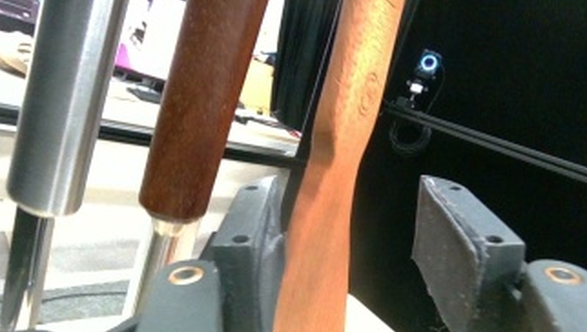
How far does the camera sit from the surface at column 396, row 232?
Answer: 56.9in
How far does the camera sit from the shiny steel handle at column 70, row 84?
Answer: 3.8in
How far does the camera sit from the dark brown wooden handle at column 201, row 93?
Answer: 3.5in
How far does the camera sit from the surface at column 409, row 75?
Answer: 56.0in
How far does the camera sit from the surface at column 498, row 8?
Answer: 47.6in
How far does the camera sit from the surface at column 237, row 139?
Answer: 58.6in
